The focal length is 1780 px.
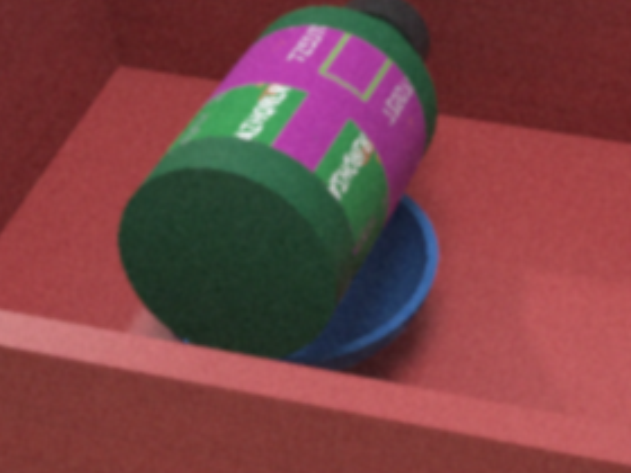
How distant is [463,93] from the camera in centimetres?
57.5

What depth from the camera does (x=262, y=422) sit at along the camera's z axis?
0.410 metres

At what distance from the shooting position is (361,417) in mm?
396

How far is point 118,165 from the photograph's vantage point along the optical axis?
582 mm

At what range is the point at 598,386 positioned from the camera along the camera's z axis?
1.606ft

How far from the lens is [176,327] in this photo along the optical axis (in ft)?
1.518

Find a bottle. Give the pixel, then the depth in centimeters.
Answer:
(285, 179), 43.3 centimeters

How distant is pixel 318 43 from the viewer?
48.0 centimetres
